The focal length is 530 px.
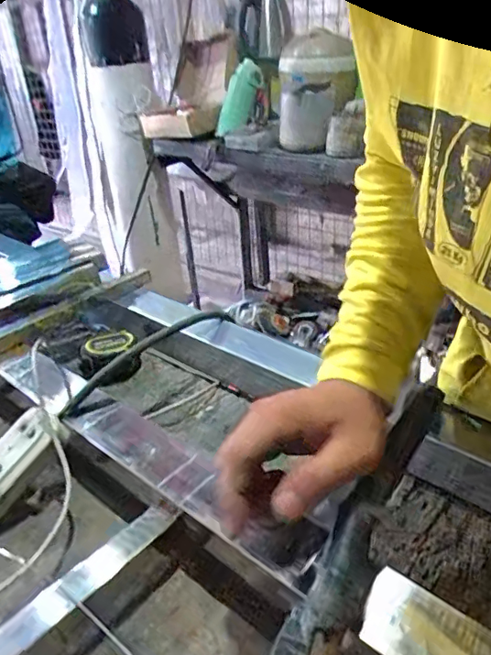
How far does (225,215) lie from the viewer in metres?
2.213

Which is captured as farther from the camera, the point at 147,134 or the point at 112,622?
the point at 147,134

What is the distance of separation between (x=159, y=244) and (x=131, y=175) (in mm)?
282

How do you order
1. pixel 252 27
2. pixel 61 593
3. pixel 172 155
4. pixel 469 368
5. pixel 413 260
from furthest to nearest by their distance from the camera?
1. pixel 172 155
2. pixel 252 27
3. pixel 469 368
4. pixel 413 260
5. pixel 61 593

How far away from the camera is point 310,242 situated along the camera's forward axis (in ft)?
6.701

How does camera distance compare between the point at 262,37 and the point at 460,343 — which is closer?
the point at 460,343

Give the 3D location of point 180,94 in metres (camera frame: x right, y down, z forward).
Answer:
(-0.215, -0.775, 1.731)

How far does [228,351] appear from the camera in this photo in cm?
59.9

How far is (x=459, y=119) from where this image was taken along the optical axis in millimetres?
258

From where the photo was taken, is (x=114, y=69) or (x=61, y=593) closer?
(x=61, y=593)

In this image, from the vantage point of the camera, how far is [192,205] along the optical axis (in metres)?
2.196

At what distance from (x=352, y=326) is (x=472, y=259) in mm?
121

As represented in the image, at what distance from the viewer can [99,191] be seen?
1996 millimetres

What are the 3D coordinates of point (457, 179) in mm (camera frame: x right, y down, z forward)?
(112, -78, 276)

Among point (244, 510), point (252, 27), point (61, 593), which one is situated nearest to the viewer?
point (244, 510)

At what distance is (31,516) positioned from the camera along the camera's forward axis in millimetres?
459

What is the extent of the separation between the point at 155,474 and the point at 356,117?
117.1cm

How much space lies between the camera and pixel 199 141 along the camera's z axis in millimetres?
1692

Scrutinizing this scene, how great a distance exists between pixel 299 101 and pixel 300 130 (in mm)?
75

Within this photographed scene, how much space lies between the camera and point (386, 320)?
0.394 meters

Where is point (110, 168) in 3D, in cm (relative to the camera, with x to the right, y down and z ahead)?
(-48.2, -56.8, 186.1)

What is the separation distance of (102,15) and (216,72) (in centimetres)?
40.7

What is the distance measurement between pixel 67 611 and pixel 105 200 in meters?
1.764
